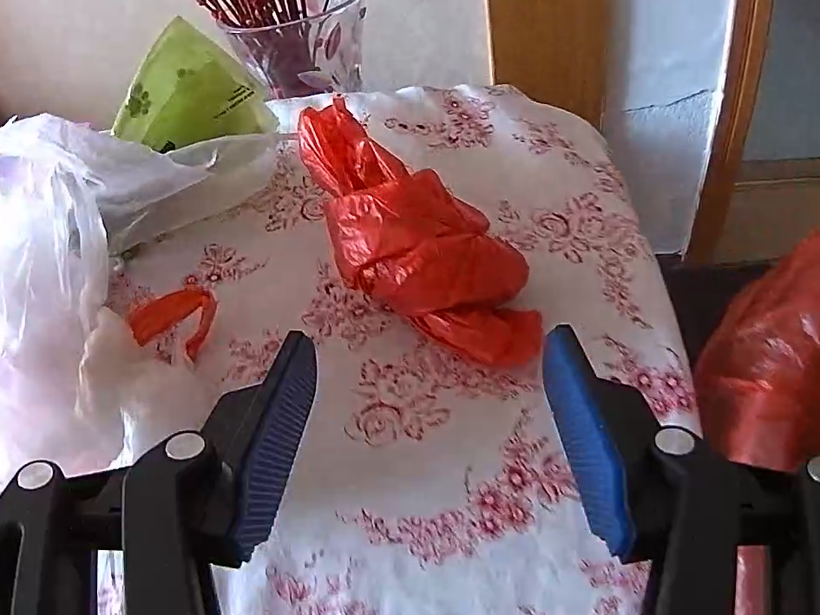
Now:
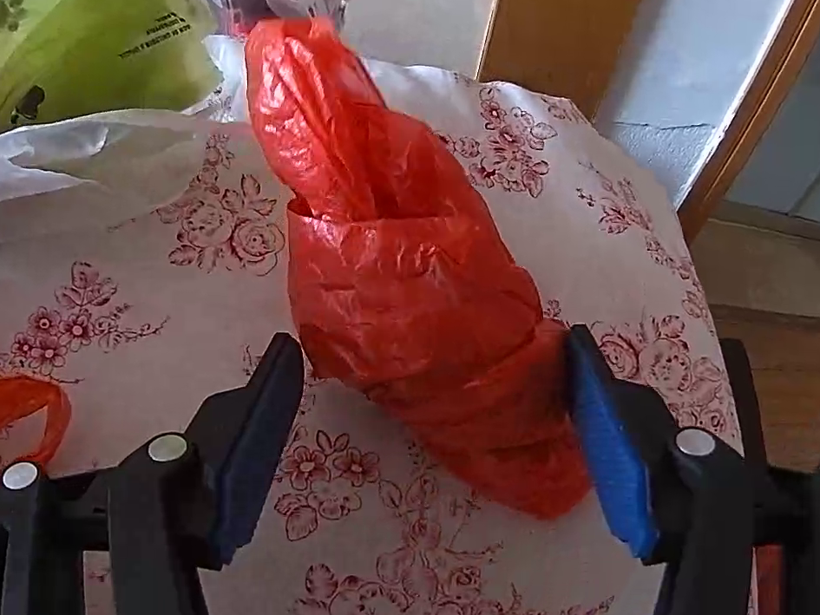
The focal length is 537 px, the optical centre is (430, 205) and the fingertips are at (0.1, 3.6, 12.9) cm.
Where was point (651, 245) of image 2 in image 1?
[568, 156]
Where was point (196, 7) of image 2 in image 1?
[253, 82]
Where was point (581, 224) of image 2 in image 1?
[519, 155]
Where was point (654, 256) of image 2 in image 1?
[571, 161]
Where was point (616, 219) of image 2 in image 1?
[541, 145]
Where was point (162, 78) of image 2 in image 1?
[243, 126]
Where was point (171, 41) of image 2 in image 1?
[244, 103]
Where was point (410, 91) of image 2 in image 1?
[396, 104]
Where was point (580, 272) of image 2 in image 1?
[521, 184]
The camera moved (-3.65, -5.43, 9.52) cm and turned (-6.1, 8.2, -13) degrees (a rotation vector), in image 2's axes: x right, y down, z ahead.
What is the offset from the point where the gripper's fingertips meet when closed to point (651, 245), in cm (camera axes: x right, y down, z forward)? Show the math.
In image 1: (568, 156)
Lens distortion: small
Without the rotation = (568, 156) rotated by (6.1, -8.2, 13) degrees = (504, 124)
Shift in x = 504 - 651 = -147 px
Pixels from centre = 504 - 430 = 74 px
Depth = (focal length · move right - pixels from centre · move ahead) / shift = (537 · (-3.65) - 74 · 9.52) / (-147) = (-1960.05 - 704.48) / (-147) = -2664.53 / (-147) = 18.1 cm
Right of the camera ≈ 7.9 cm
Down from the camera ≈ 1.5 cm
From the fingertips = (right, down, depth) - fingertips = (7.9, 1.5, 18.1) - (0.1, 3.6, 12.9) = (7.8, -2.1, 5.2) cm
If I closed now, would that point be between the fingertips? no
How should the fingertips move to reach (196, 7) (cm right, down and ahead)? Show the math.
In image 1: (253, 82)
Lens distortion: too large to triangulate
Depth ≈ 14.6 cm
Right of the camera ≈ -7.2 cm
Down from the camera ≈ -6.1 cm
From the fingertips = (right, down, depth) - fingertips = (-7.2, -6.1, 14.6) - (0.1, 3.6, 12.9) = (-7.3, -9.7, 1.7) cm
If I closed now, would that point be between the fingertips? no
